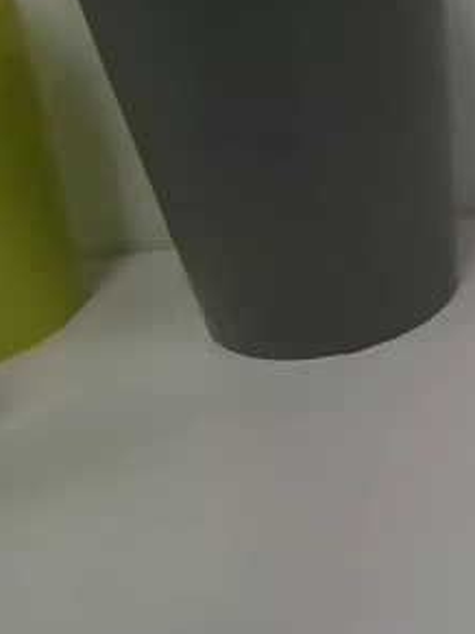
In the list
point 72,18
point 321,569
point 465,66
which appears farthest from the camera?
point 72,18

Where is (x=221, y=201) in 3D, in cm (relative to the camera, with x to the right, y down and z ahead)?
(-0.8, -5.8, 42.8)

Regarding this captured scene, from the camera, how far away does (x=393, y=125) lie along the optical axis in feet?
1.345

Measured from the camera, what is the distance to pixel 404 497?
34.3cm

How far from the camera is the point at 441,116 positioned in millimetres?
440

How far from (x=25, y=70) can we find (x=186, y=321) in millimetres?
190

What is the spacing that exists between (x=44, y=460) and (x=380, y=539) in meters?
0.187

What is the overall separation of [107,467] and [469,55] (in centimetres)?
34.7

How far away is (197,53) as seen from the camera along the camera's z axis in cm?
38.5

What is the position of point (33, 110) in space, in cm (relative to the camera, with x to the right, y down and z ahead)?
(-13.0, -13.4, 55.5)

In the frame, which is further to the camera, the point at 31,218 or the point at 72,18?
the point at 72,18

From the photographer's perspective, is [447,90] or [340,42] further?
[447,90]

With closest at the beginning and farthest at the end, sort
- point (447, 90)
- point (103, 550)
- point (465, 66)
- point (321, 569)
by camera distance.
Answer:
point (321, 569), point (103, 550), point (447, 90), point (465, 66)

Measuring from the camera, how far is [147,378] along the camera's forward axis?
49.0 cm

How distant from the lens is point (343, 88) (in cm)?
39.2

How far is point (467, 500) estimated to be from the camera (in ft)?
1.088

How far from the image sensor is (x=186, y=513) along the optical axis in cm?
37.1

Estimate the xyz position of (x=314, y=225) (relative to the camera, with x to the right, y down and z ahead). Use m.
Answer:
(0.039, -0.046, 0.423)

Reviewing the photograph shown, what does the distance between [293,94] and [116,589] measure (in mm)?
226

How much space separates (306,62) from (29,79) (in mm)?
238

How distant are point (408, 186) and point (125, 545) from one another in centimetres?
22.0

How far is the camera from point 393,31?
1.282 ft

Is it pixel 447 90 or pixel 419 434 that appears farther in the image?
pixel 447 90
